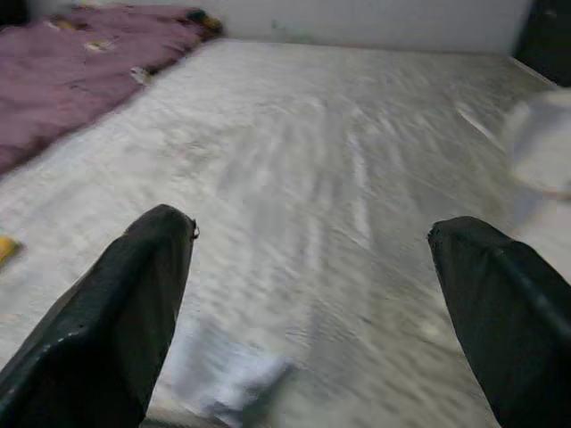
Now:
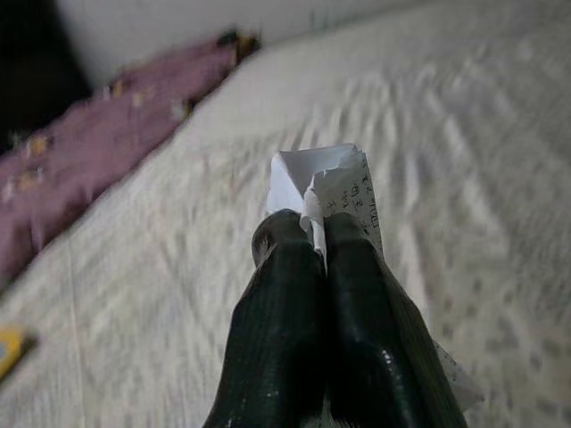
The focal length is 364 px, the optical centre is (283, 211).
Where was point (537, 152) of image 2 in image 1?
[403, 193]
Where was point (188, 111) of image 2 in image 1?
[147, 78]
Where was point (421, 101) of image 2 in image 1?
[345, 135]
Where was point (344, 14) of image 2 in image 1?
[303, 33]
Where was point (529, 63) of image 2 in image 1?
[419, 130]
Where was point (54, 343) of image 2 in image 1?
[39, 251]
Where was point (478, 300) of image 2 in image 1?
[346, 269]
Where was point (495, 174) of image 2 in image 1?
[376, 200]
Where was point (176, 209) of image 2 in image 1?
[141, 168]
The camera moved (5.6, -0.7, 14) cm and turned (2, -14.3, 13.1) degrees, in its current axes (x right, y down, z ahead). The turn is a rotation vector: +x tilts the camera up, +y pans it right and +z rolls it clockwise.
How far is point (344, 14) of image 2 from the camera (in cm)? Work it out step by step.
In image 1: (303, 33)
Lens distortion: small
Corrected for the turn = (303, 33) rotated by (-2, 14.3, -13.1) degrees = (354, 33)
Shift in y = 33 − 14 = 19 px
Pixels from centre = 33 − 211 = -178 px
Depth = (focal length × move down − pixels from centre × move ahead) ÷ shift = (364 × (-0.7) − (-178) × 14) ÷ 19 = (-254.8 − (-2492)) ÷ 19 = 2237.2 ÷ 19 = 117.7 cm
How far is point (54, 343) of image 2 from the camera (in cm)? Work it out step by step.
In image 1: (39, 251)
Lens distortion: small
Corrected for the turn = (39, 251) rotated by (-2, 14.3, -13.1) degrees = (167, 297)
Shift in x = 167 − 54 = 113 px
Pixels from centre = 167 − 283 = -116 px
Depth = (focal length × move right − pixels from centre × move ahead) ÷ shift = (364 × 5.6 − (-116) × 14) ÷ 113 = (2038.4 − (-1624)) ÷ 113 = 3662.4 ÷ 113 = 32.4 cm
